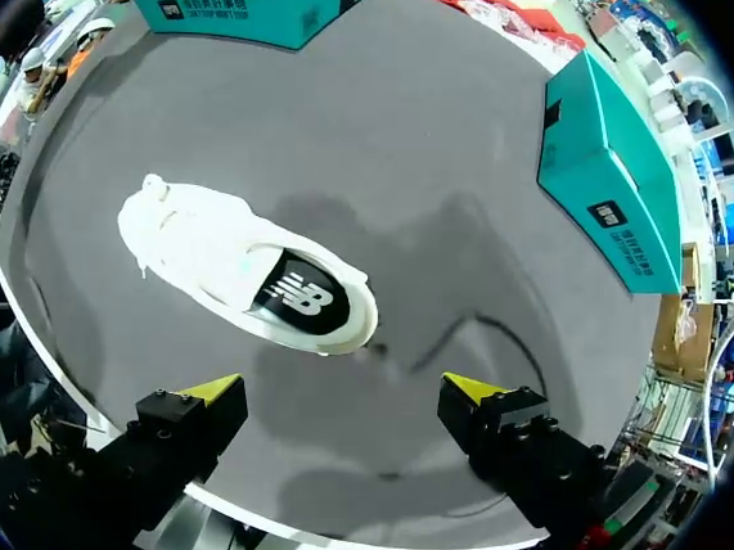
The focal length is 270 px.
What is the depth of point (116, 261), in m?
0.27
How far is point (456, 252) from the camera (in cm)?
29.3
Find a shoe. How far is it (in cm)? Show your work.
Location: (261, 275)
Endpoints: (222, 317), (272, 224)
Size in pixels = sqrt((272 - 222)^2 + (317 - 224)^2) = 106 px
Actual size: about 7.9 cm
Distance from the camera = focal length * actual size / size in pixels = 270 * 7.9 / 106 = 20.1 cm
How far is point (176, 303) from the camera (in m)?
0.27
